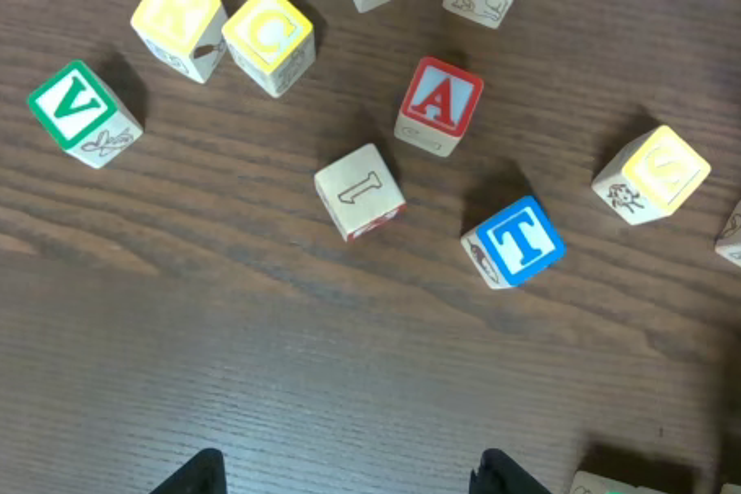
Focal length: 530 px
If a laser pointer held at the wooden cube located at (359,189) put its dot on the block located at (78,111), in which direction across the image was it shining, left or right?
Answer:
left
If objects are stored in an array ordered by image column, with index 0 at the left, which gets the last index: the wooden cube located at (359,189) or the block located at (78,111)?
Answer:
the wooden cube
